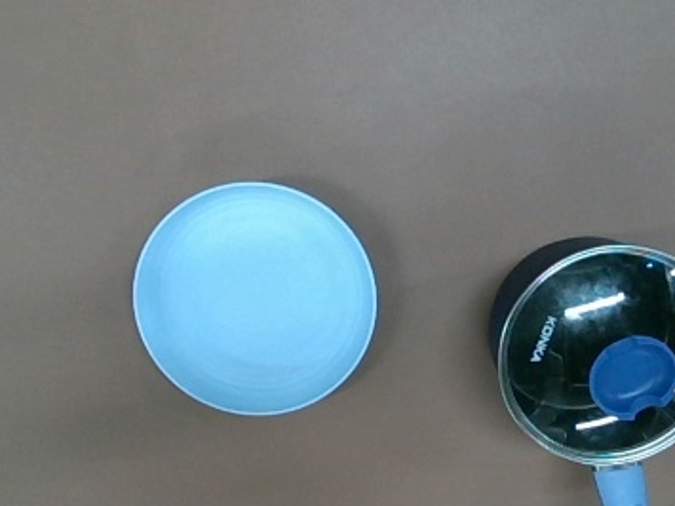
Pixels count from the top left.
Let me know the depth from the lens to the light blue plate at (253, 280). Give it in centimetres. About 62.3 cm.
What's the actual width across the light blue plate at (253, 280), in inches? 7.8 in
